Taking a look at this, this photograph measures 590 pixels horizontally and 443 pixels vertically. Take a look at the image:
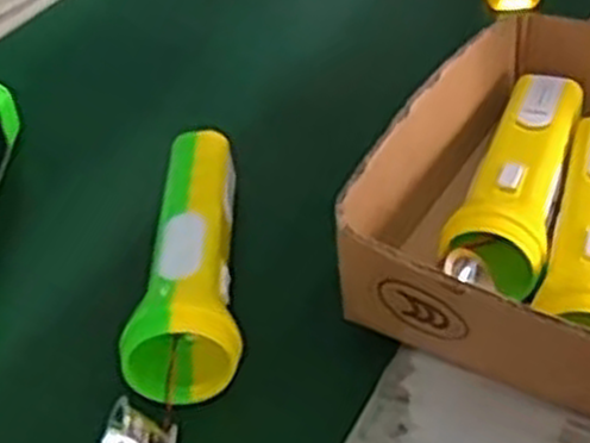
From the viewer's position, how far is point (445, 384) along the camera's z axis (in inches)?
17.41

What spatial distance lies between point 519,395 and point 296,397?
0.464 feet

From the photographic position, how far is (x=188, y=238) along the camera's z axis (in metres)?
0.483

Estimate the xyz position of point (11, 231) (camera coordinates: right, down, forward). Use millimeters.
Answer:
(-158, 4, 586)

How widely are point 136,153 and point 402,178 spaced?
0.326 meters

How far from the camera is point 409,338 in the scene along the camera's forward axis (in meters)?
0.453

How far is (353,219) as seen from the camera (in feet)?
1.402

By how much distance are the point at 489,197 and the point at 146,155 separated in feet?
1.136

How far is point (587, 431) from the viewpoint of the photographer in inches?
16.16

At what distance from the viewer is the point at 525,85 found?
1.763 ft

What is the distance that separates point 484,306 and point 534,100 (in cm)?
18.0

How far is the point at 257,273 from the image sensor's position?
0.594m

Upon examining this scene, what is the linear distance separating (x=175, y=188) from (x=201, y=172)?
1.8 centimetres

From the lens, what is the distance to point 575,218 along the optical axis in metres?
0.447

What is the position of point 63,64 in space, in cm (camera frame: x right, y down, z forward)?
(-16.7, -11.7, 73.9)

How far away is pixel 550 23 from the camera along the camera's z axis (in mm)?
529

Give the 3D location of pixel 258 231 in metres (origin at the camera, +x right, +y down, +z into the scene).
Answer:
(-0.022, 0.006, 0.632)
